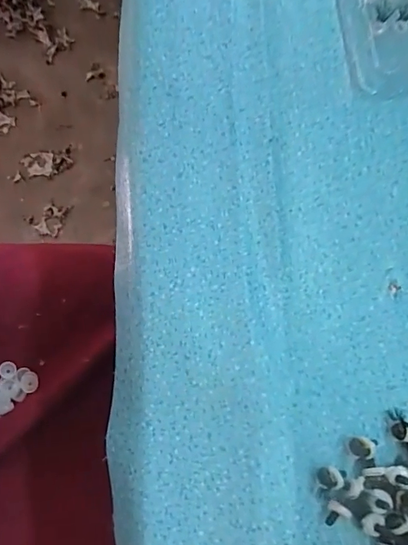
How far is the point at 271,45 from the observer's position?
356mm

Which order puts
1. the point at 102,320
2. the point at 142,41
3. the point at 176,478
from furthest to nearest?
the point at 102,320, the point at 142,41, the point at 176,478

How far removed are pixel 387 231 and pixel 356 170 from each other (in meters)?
0.047

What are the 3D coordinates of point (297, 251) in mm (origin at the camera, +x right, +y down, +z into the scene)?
(56, -11, 319)

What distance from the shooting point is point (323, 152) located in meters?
0.343

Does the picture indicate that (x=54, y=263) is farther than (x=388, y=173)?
Yes

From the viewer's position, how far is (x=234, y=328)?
0.293 meters

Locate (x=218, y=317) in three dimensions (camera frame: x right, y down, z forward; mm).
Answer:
(5, 30, 292)

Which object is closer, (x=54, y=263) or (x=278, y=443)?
(x=278, y=443)

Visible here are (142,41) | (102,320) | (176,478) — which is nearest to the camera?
(176,478)

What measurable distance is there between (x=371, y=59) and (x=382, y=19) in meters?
0.033

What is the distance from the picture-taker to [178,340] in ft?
0.931

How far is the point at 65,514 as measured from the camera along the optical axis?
36.0 cm

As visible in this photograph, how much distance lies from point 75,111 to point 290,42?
89.9 centimetres

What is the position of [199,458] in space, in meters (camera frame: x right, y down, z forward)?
(-0.006, 0.112, 0.270)

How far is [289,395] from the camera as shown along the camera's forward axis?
0.287 meters

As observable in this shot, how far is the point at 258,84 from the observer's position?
34.6 cm

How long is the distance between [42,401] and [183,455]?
18.3 cm

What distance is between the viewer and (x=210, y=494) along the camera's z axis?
0.266 metres

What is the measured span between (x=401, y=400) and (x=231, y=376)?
10.9cm

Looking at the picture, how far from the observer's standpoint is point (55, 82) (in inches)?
45.26

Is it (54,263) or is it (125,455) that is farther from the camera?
(54,263)

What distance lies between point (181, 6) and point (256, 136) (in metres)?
0.113
